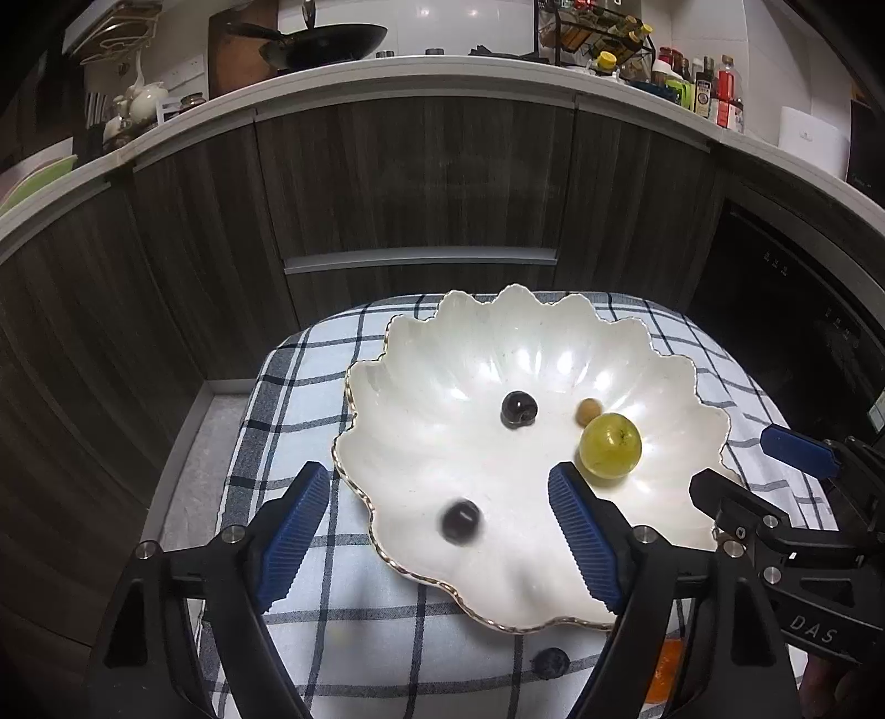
- Looking at the picture, what's the actual width of the dark cherry at (518, 408), in centimeters?
- roughly 2.9 centimetres
- As seen in the photo, which lies farther from the camera: the green grape or the dark cherry at (518, 408)?
- the dark cherry
- Give the depth of the white scalloped bowl relative to the camera. (in centimeters)
- roughly 25.9 centimetres
- What is the direct line distance between the white scalloped bowl at (428, 440) and the dark cherry at (518, 408), in centimeters?
- roughly 7.4 centimetres
